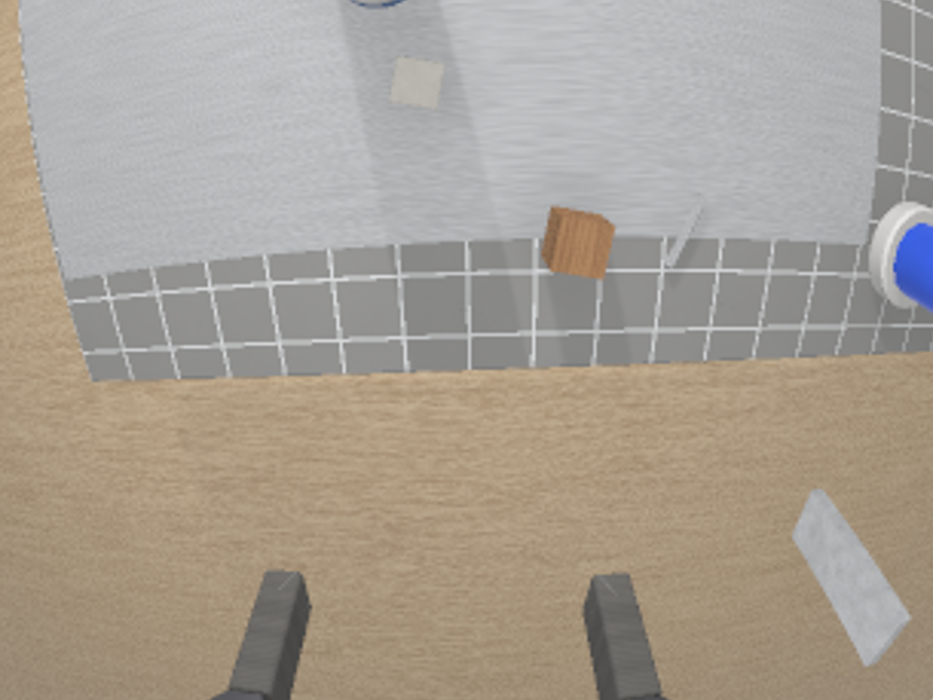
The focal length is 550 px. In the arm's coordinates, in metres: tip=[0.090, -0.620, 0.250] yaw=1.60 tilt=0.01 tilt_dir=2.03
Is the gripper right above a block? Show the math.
Block: at (417, 81)
Where the gripper would land: (445, 280)
Offset right in the picture ≈ -0.014 m
Offset up in the picture ≈ 0.132 m
Picture right, in the arm's axes = (cos(yaw), sin(yaw)) = (cos(1.60), sin(1.60)) = (-0.029, 1.000)
Picture up, in the arm's axes = (-sin(yaw), cos(yaw)) = (-1.000, -0.029)
Move = offset right × picture right + offset up × picture up = -0.014 × (-0.029, 1.000) + 0.132 × (-1.000, -0.029) = (-0.132, -0.018) m
Target = tip + move = (0.090, -0.620) + (-0.132, -0.018) = (-0.042, -0.638) m
Length of the move = √((-0.132)² + (-0.018)²) = 0.133 m
Lined up (within 0.02 m)? 0.133 ≥ 0.02, so no
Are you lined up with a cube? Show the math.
Cube: at (576, 243)
Where the gripper would land: (445, 280)
Offset right in the picture ≈ 0.080 m
Offset up in the picture ≈ 0.037 m
Picture right, in the arm's axes = (cos(yaw), sin(yaw)) = (cos(1.60), sin(1.60)) = (-0.029, 1.000)
Picture up, in the arm's axes = (-sin(yaw), cos(yaw)) = (-1.000, -0.029)
Move = offset right × picture right + offset up × picture up = 0.080 × (-0.029, 1.000) + 0.037 × (-1.000, -0.029) = (-0.039, 0.079) m
Target = tip + move = (0.090, -0.620) + (-0.039, 0.079) = (0.051, -0.541) m
Length of the move = √((-0.039)² + 0.079²) = 0.088 m
Lined up (within 0.02 m)? 0.088 ≥ 0.02, so no
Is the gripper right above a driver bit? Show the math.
Driver bit: at (686, 230)
Where the gripper would land: (445, 280)
Offset right in the picture ≈ 0.166 m
Offset up in the picture ≈ 0.041 m
Picture right, in the arm's axes = (cos(yaw), sin(yaw)) = (cos(1.60), sin(1.60)) = (-0.029, 1.000)
Picture up, in the arm's axes = (-sin(yaw), cos(yaw)) = (-1.000, -0.029)
Move = offset right × picture right + offset up × picture up = 0.166 × (-0.029, 1.000) + 0.041 × (-1.000, -0.029) = (-0.046, 0.165) m
Target = tip + move = (0.090, -0.620) + (-0.046, 0.165) = (0.044, -0.455) m
Length of the move = √((-0.046)² + 0.165²) = 0.171 m
Lined up (within 0.02 m)? 0.171 ≥ 0.02, so no
